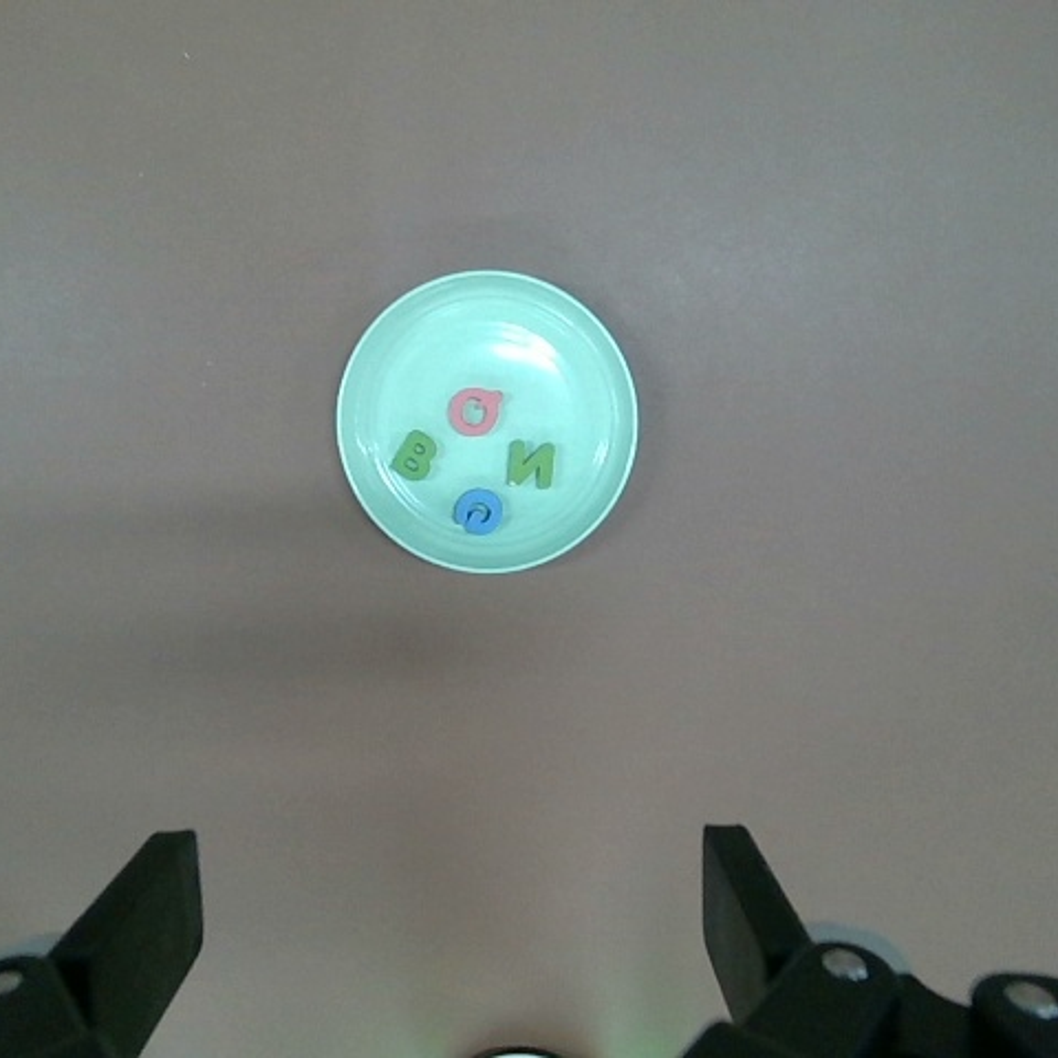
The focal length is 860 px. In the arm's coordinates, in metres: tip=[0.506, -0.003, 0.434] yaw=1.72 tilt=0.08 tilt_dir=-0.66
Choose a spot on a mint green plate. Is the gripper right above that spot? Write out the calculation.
Mint green plate: at (386, 366)
Where the gripper would land: (523, 510)
Error right in the image ≈ -0.090 m
Error up in the image ≈ 0.097 m
Image right, in the arm's axes = (cos(yaw), sin(yaw)) = (cos(1.72), sin(1.72)) = (-0.149, 0.989)
Image up, in the arm's axes = (-sin(yaw), cos(yaw)) = (-0.989, -0.149)
Move = error right × image right + error up × image up = -0.090 × (-0.149, 0.989) + 0.097 × (-0.989, -0.149) = (-0.083, -0.103) m
Goal = tip + move = (0.506, -0.003) + (-0.083, -0.103) = (0.423, -0.106) m
Distance to move = √((-0.083)² + (-0.103)²) = 0.132 m
Lined up (within 0.02 m)? 0.132 ≥ 0.02, so no
